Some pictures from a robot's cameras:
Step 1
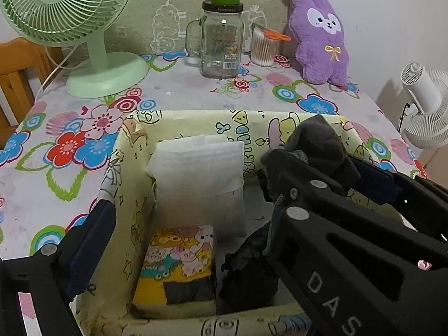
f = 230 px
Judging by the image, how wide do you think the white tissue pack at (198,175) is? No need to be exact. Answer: roughly 7cm
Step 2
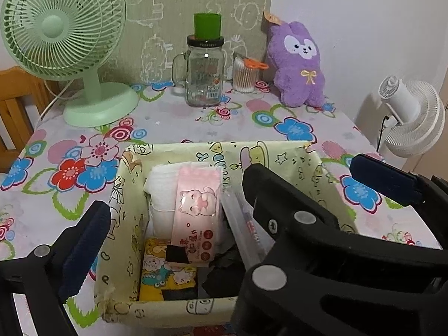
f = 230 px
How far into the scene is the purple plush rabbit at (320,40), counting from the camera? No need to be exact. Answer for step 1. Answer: roughly 39cm
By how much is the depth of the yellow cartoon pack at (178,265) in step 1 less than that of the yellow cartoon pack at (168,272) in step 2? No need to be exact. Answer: 4cm
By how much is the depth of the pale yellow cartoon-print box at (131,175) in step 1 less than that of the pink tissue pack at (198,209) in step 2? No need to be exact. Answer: 4cm
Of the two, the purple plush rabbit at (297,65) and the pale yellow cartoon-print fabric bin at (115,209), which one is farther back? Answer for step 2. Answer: the purple plush rabbit
